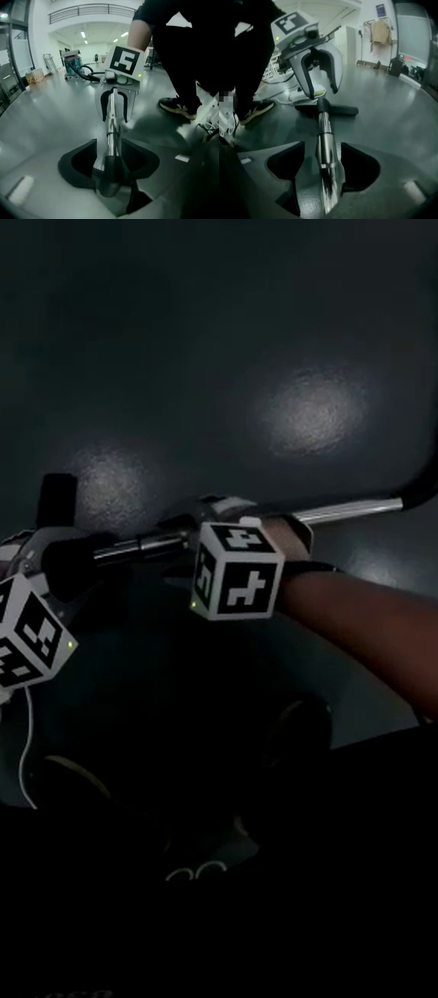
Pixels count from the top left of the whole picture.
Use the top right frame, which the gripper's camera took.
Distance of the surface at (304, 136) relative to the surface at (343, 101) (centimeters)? About 25.8 cm, straight-line.
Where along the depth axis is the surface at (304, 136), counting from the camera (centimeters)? Estimated at 21.2 cm.
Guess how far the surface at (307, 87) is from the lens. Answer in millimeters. Around 111 mm.
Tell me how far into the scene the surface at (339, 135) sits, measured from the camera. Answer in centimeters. It's 21.2 cm away.
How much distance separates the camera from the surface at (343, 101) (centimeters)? It's 34.7 cm away.
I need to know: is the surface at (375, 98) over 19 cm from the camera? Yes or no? yes
